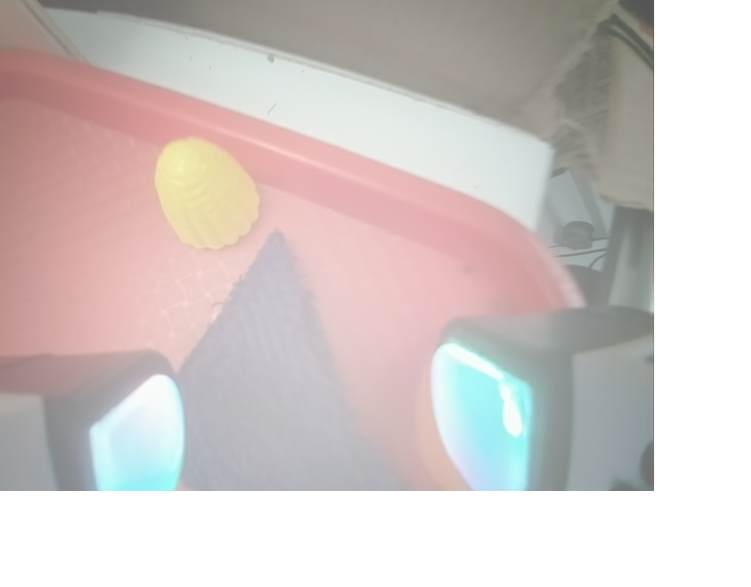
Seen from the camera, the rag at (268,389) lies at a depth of 0.10 meters.
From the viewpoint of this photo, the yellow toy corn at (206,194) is 0.09 meters away.
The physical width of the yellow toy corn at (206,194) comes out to 0.03 meters.
